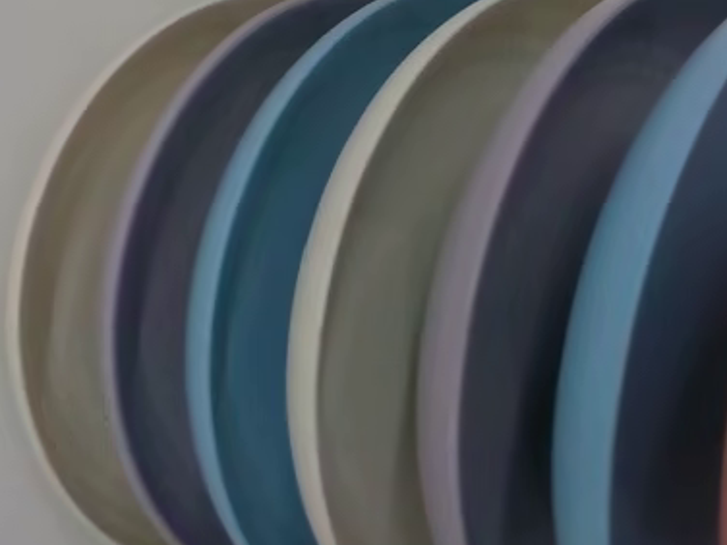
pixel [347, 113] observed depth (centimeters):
31.6
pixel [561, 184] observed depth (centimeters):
26.0
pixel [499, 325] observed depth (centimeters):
25.2
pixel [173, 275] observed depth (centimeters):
34.6
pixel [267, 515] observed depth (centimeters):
31.0
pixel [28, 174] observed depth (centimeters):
42.1
